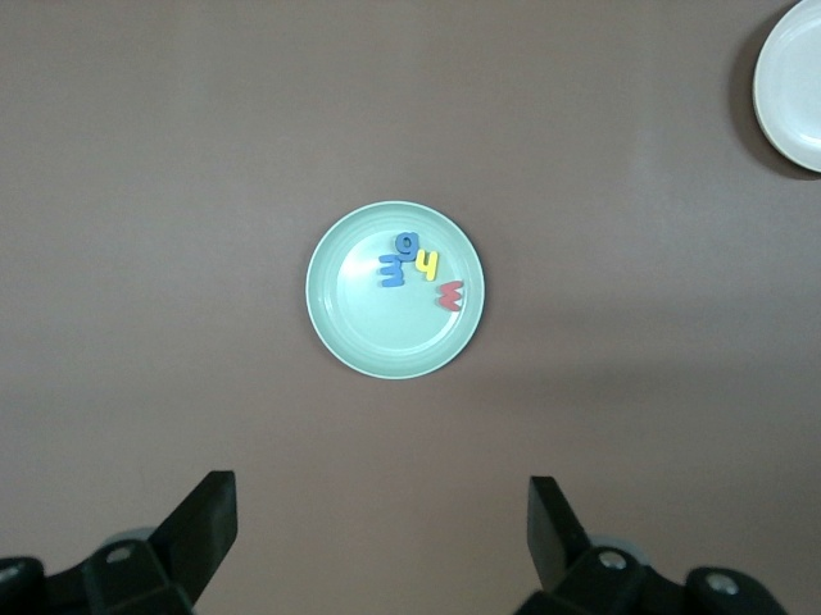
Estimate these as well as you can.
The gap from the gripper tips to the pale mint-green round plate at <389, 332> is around 417 mm.
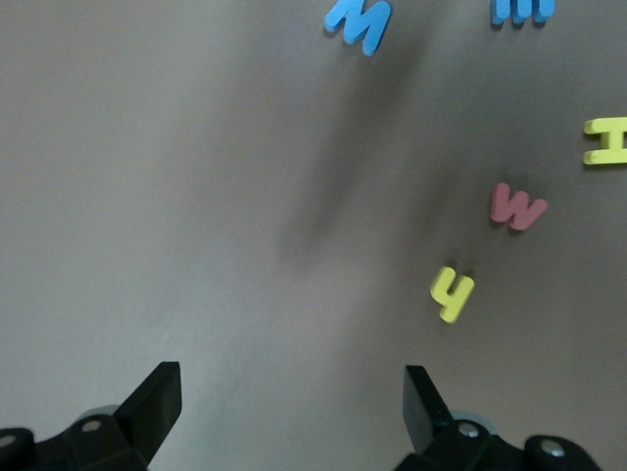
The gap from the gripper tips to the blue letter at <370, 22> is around 223 mm.
